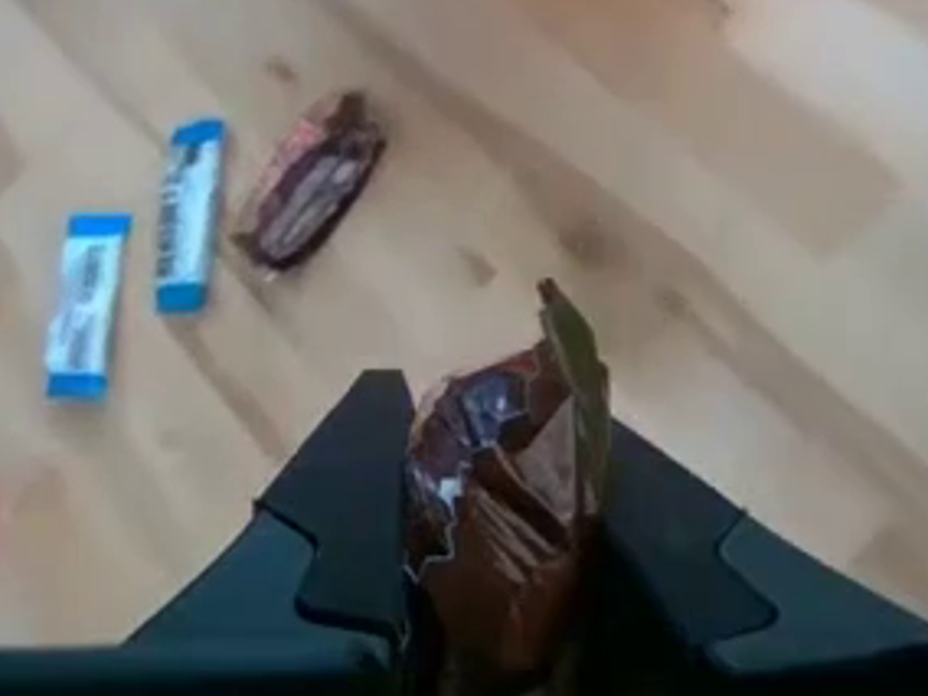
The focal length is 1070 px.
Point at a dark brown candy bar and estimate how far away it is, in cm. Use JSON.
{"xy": [325, 161], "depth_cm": 47.6}
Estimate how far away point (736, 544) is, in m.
0.071
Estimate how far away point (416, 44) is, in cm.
49.2
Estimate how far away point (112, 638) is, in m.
0.486
